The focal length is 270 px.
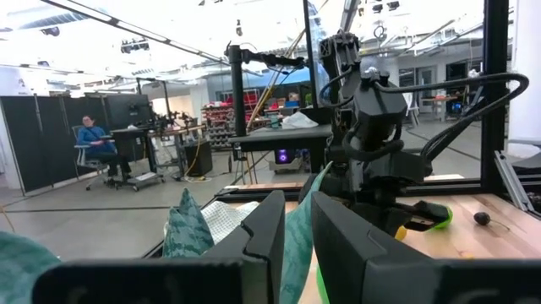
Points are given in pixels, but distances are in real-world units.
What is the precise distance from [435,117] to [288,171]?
8.589 ft

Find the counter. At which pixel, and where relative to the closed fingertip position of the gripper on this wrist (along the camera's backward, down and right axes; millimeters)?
[473, 219], offset (-401, 105, 369)

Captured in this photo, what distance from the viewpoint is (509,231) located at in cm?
46.0

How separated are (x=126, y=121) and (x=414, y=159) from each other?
4397 mm

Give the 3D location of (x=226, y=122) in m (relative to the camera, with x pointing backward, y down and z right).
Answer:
(-4.008, -0.462, -0.684)

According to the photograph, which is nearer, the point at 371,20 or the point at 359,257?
the point at 359,257

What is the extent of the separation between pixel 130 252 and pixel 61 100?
10.361 feet

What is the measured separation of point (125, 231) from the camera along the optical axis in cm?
245.9

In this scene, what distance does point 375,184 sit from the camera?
0.340m

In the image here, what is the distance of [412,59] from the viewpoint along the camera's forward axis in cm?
436.6

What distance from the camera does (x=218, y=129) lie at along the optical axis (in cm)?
402.8

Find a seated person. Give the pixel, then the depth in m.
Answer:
[95,145], 3.893 m

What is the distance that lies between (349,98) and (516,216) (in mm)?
416

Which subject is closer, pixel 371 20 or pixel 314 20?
pixel 314 20

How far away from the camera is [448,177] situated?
707 millimetres

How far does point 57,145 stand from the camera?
3935mm

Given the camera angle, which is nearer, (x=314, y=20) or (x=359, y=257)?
(x=359, y=257)

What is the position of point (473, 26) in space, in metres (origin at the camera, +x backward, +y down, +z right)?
(-4.214, -1.993, 3.129)

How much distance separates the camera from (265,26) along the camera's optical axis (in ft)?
14.097
